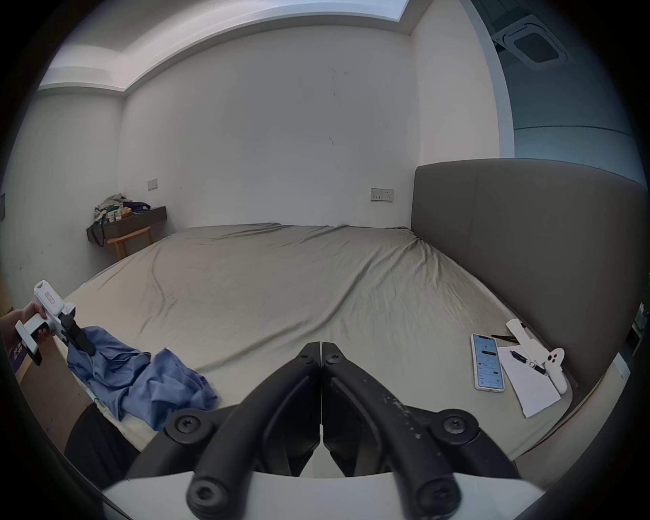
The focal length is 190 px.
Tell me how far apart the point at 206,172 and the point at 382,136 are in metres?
1.449

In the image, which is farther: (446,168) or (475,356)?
(446,168)

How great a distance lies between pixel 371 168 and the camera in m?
1.292

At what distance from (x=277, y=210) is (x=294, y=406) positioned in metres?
1.500

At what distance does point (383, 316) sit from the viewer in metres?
0.486

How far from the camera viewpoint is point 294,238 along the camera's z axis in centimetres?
113.5

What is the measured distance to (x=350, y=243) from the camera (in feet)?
3.479

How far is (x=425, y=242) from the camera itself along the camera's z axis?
1.135 metres

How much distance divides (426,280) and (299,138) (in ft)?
4.154

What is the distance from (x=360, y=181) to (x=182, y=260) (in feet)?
4.154

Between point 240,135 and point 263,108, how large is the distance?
0.941ft

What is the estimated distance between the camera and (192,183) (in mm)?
1359

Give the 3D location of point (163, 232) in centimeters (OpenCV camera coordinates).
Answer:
(-170.8, -30.2, 154.0)

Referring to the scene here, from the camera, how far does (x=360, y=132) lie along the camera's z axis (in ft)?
3.916

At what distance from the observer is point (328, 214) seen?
4.727ft

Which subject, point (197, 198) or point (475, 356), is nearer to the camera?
point (475, 356)

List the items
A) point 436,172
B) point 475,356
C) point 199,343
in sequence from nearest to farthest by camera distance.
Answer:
1. point 475,356
2. point 199,343
3. point 436,172

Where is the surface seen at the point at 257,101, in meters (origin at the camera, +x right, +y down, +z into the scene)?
(-0.527, -1.244, 1.103)

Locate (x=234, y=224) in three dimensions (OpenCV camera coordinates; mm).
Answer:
(-764, -302, 1492)

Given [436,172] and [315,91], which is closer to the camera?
[436,172]

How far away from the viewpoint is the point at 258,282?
0.643 m

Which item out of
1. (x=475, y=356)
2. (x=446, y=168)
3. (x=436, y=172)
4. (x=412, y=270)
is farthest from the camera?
(x=436, y=172)

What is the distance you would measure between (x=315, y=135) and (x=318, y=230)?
72.0 cm
